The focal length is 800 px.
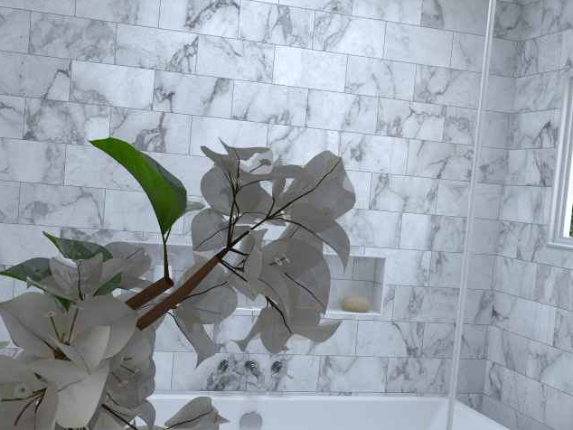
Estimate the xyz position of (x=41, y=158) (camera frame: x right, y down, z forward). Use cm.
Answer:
(-166, -38, 541)

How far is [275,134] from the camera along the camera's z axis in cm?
553

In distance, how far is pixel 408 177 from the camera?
541cm

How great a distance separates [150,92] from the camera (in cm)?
560

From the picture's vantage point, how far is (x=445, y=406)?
4.68 metres

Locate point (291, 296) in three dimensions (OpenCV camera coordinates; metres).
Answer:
(0.00, 0.04, 0.38)

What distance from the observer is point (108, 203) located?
5327 millimetres

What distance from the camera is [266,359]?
16.0 feet

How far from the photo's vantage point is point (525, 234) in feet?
16.7

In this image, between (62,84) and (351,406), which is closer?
(351,406)

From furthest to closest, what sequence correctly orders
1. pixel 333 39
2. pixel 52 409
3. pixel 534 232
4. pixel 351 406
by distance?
pixel 333 39 > pixel 534 232 > pixel 351 406 > pixel 52 409

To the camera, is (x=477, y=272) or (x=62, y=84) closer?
(x=477, y=272)

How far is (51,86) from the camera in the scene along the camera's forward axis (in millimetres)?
5558

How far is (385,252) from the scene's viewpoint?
17.0 ft

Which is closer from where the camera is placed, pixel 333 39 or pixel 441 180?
pixel 441 180

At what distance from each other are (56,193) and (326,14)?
2281 mm

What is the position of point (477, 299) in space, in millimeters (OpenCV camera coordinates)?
(1204, 534, 5058)

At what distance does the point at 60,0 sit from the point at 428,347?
349 cm

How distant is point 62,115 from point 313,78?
68.9 inches

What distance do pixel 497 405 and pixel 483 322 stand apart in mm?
553

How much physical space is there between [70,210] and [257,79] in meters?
1.57

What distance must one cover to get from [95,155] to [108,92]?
0.47 meters

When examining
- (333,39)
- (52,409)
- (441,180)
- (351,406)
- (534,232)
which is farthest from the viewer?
(333,39)
